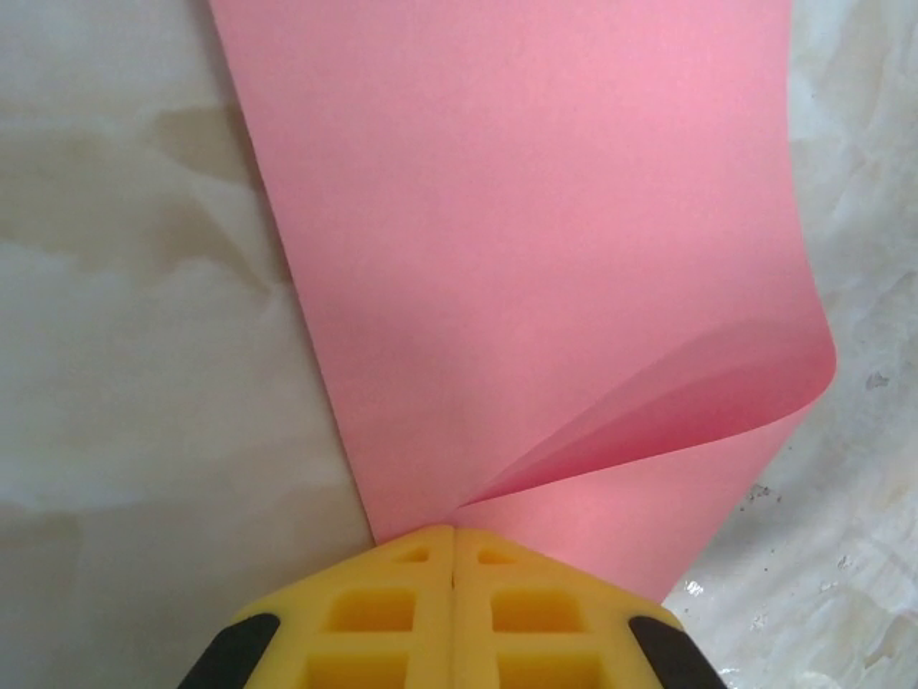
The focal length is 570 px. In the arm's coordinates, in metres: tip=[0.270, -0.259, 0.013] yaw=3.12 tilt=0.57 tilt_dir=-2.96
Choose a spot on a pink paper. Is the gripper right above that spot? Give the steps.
Pink paper: at (534, 194)
Spot straight below the gripper: (448, 549)
Offset right in the image ≈ 0.015 m
Offset up in the image ≈ 0.057 m
Image right, in the arm's axes = (cos(yaw), sin(yaw)) = (cos(3.12), sin(3.12)) = (-1.000, 0.022)
Image up, in the arm's axes = (-sin(yaw), cos(yaw)) = (-0.022, -1.000)
Move = offset right * image right + offset up * image up = 0.015 * (-1.000, 0.022) + 0.057 * (-0.022, -1.000) = (-0.016, -0.057) m
Target = tip + move = (0.270, -0.259) + (-0.016, -0.057) = (0.254, -0.316) m
Distance to move = sqrt((-0.016)^2 + (-0.057)^2) = 0.059 m
Lined up (within 0.02 m)? 0.059 >= 0.02, so no
